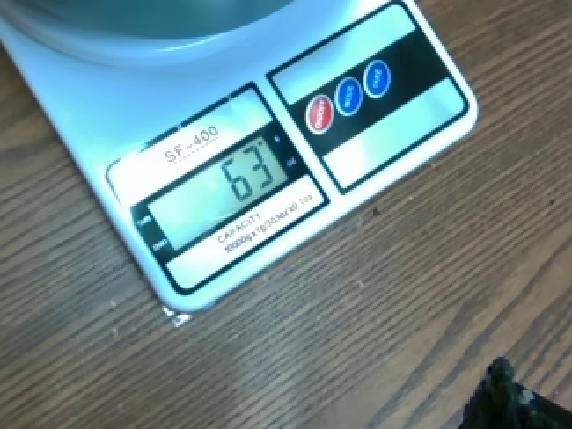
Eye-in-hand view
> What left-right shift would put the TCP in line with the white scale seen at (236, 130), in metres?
right by 0.012
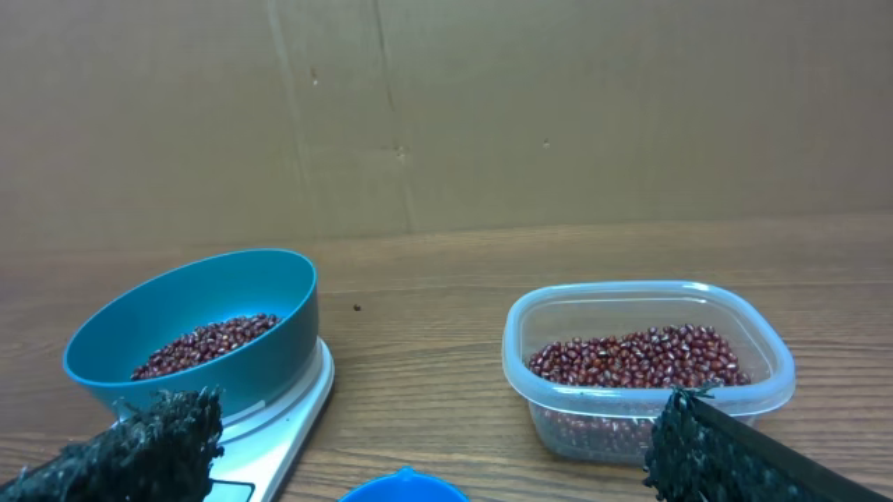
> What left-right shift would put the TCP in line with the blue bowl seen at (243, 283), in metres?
left by 0.180
